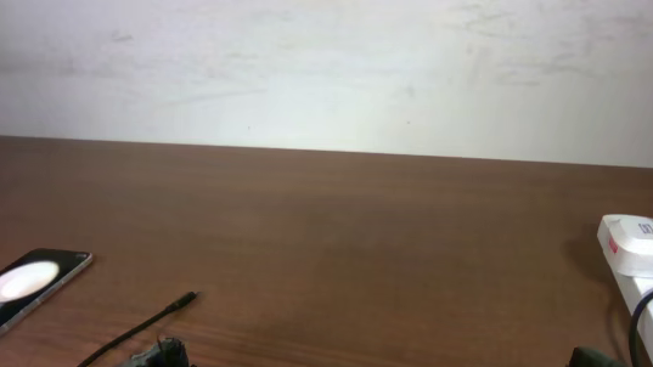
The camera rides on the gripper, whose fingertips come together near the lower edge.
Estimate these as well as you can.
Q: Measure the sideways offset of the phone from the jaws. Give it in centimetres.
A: Left: 33.7 centimetres
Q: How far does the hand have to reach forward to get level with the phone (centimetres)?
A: 24.3 centimetres
